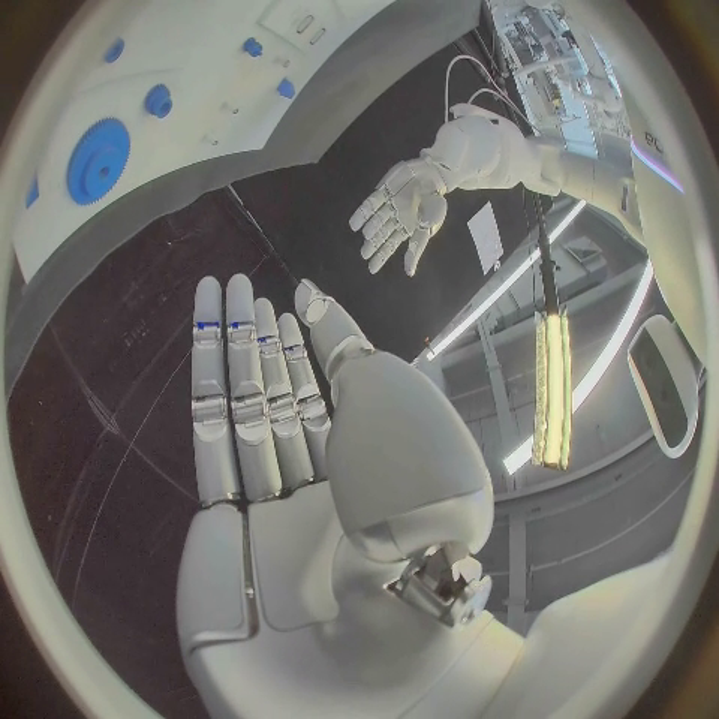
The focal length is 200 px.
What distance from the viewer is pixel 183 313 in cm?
55.0

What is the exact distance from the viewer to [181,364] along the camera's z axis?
1.785ft

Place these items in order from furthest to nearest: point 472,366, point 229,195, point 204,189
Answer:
point 472,366 > point 229,195 > point 204,189

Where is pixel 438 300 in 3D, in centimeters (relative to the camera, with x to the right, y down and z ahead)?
(50.4, -28.1, 112.7)

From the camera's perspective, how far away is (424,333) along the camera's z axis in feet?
3.95

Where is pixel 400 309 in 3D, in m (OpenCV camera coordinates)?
(0.267, -0.227, 1.120)

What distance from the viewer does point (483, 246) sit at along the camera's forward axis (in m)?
1.02

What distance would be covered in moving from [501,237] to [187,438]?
1.79m

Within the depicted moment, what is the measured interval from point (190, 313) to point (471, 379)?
300.3cm

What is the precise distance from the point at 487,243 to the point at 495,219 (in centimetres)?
14.6

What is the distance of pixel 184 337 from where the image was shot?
556mm

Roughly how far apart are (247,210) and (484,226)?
1279 millimetres

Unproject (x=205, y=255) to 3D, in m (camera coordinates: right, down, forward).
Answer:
(-0.557, -0.312, 0.599)

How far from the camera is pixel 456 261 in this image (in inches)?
41.08

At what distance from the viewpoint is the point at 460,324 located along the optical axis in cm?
216.6

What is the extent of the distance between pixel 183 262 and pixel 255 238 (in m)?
0.31

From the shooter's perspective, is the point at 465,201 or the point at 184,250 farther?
the point at 465,201

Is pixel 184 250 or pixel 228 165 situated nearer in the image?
pixel 228 165

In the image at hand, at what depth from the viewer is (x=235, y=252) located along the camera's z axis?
2.259 ft

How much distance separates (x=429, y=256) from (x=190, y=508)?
1368mm

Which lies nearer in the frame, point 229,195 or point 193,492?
point 193,492

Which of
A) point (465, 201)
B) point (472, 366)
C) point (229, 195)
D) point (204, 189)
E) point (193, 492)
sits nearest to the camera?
point (204, 189)

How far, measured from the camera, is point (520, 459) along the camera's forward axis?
997 millimetres
